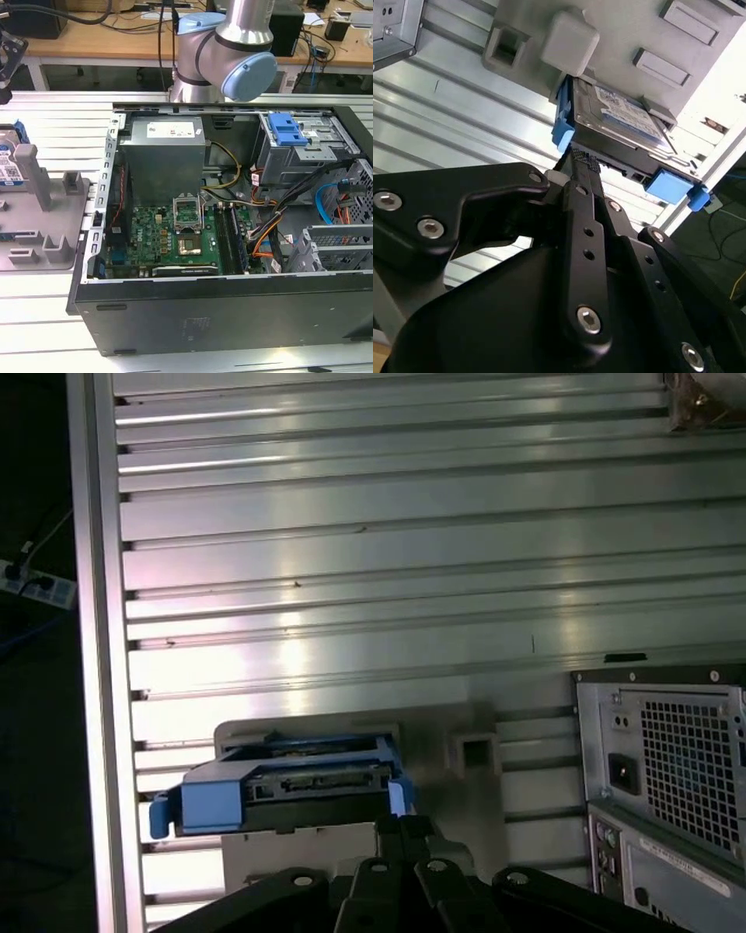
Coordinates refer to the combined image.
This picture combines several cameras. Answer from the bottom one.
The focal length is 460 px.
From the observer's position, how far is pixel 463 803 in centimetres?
35.8

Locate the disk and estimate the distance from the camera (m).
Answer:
[292, 787], 0.210 m

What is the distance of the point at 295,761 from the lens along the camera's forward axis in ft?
0.810

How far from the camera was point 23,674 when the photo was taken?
117.5cm

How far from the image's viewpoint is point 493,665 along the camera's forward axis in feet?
1.211

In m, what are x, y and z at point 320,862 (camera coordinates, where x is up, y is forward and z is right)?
(-0.155, 0.351, -0.038)

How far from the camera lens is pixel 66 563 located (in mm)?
1185

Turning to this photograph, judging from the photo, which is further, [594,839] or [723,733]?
[594,839]

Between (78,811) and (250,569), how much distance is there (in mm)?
1128

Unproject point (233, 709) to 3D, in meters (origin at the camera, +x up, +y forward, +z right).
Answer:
(-0.041, 0.366, -0.109)

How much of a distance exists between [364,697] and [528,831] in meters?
0.167

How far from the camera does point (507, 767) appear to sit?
367 millimetres

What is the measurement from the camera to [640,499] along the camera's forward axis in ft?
1.236

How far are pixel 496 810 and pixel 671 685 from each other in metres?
0.165

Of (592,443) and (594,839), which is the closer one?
(594,839)

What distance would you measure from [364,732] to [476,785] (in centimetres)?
9.6

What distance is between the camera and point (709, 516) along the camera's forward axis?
377 millimetres

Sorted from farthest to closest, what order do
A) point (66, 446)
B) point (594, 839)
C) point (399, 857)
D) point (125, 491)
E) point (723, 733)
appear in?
point (66, 446)
point (125, 491)
point (594, 839)
point (723, 733)
point (399, 857)
